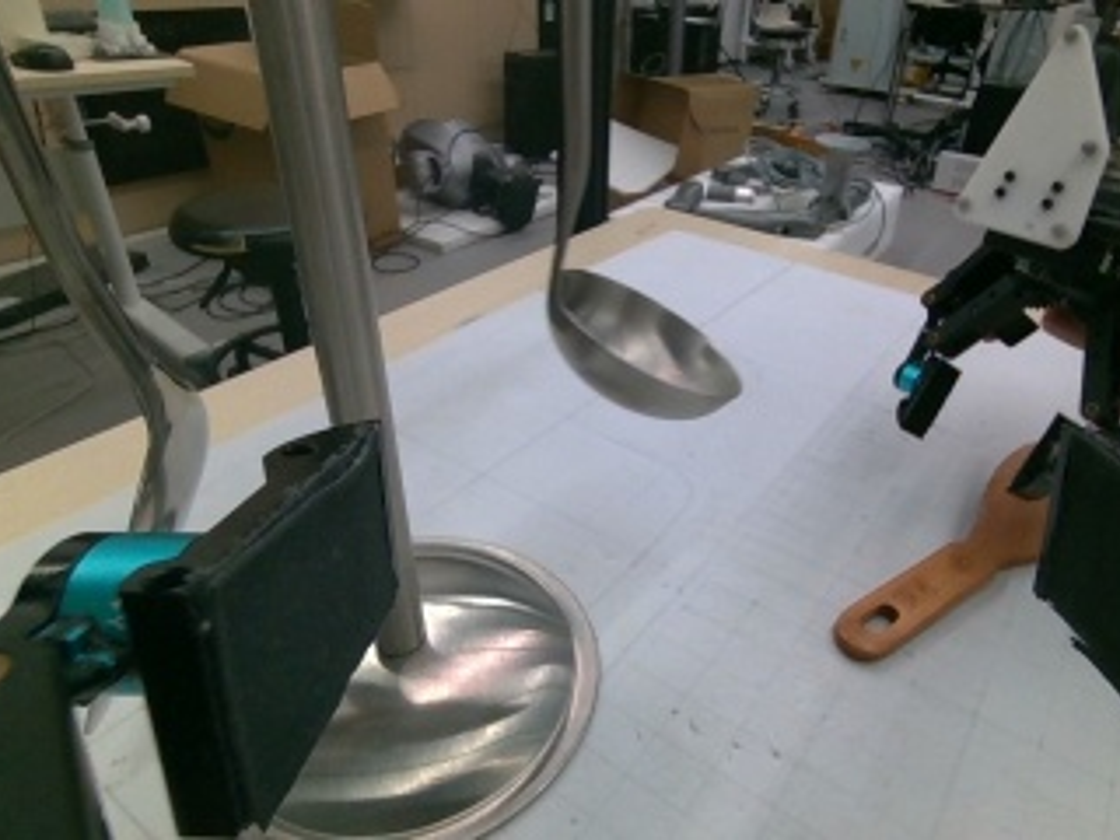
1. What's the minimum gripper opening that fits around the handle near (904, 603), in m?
0.024 metres
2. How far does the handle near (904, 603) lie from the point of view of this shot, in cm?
32.3 centimetres
